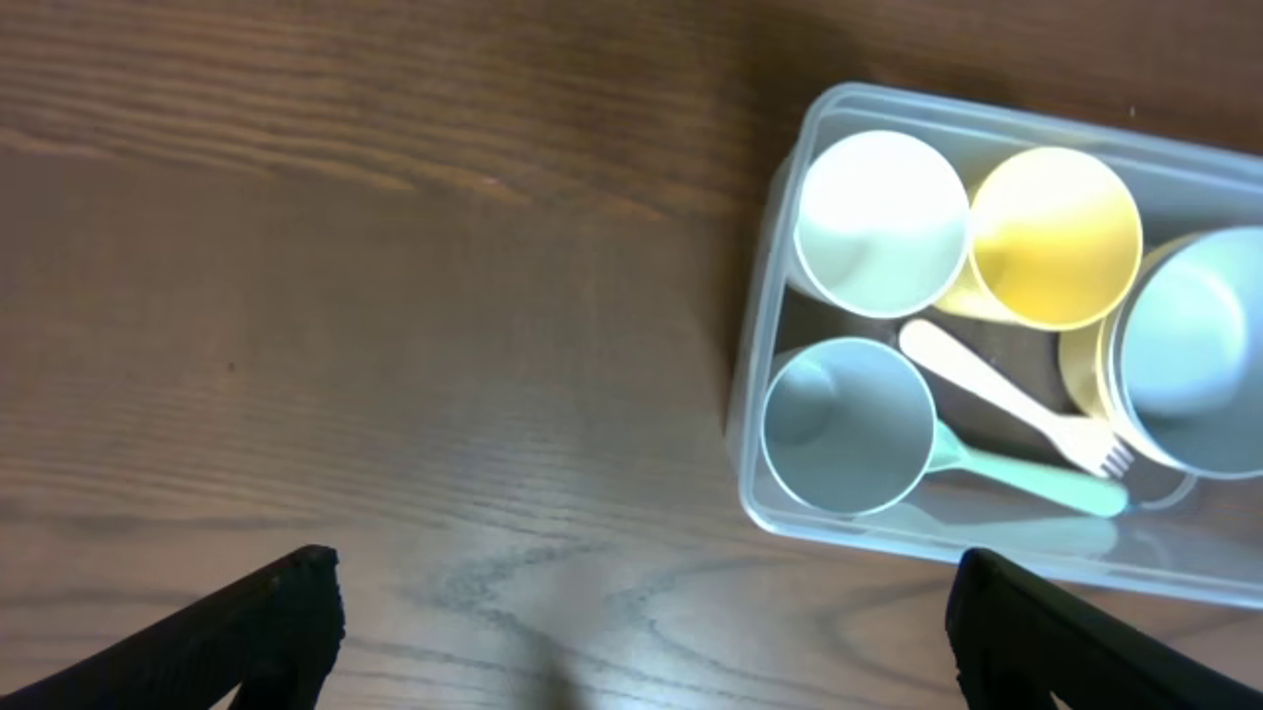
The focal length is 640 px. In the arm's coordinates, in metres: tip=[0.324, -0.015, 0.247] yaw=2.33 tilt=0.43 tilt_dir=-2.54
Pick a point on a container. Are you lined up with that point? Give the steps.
Container: pixel (1177, 549)
Going straight down, the gripper lands at: (599, 401)
Error right in the image ≈ 0.340 m
Error up in the image ≈ -0.084 m
Image right, in the arm's axes = (cos(yaw), sin(yaw)) = (cos(2.33), sin(2.33)) = (-0.688, 0.725)
Image up, in the arm's axes = (-sin(yaw), cos(yaw)) = (-0.725, -0.688)
Move = error right * image right + error up * image up = 0.340 * (-0.688, 0.725) + (-0.084) * (-0.725, -0.688) = (-0.173, 0.304) m
Target = tip + move = (0.324, -0.015) + (-0.173, 0.304) = (0.151, 0.289) m
Distance to move = sqrt((-0.173)^2 + 0.304^2) = 0.350 m
Lined up (within 0.02 m)? 0.350 >= 0.02, so no
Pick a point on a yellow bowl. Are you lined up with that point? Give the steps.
Yellow bowl: pixel (1046, 279)
Going straight down, the gripper lands at: (599, 401)
Error right in the image ≈ 0.195 m
Error up in the image ≈ 0.065 m
Image right, in the arm's axes = (cos(yaw), sin(yaw)) = (cos(2.33), sin(2.33)) = (-0.688, 0.725)
Image up, in the arm's axes = (-sin(yaw), cos(yaw)) = (-0.725, -0.688)
Move = error right * image right + error up * image up = 0.195 * (-0.688, 0.725) + 0.065 * (-0.725, -0.688) = (-0.181, 0.097) m
Target = tip + move = (0.324, -0.015) + (-0.181, 0.097) = (0.143, 0.082) m
Distance to move = sqrt((-0.181)^2 + 0.097^2) = 0.205 m
Lined up (within 0.02 m)? 0.205 >= 0.02, so no
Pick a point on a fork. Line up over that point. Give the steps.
Fork: pixel (1080, 434)
Going straight down, the gripper lands at: (599, 401)
Error right in the image ≈ 0.272 m
Error up in the image ≈ -0.016 m
Image right, in the arm's axes = (cos(yaw), sin(yaw)) = (cos(2.33), sin(2.33)) = (-0.688, 0.725)
Image up, in the arm's axes = (-sin(yaw), cos(yaw)) = (-0.725, -0.688)
Move = error right * image right + error up * image up = 0.272 * (-0.688, 0.725) + (-0.016) * (-0.725, -0.688) = (-0.176, 0.208) m
Target = tip + move = (0.324, -0.015) + (-0.176, 0.208) = (0.148, 0.193) m
Distance to move = sqrt((-0.176)^2 + 0.208^2) = 0.272 m
Lined up already (within 0.02 m)? 0.272 >= 0.02, so no
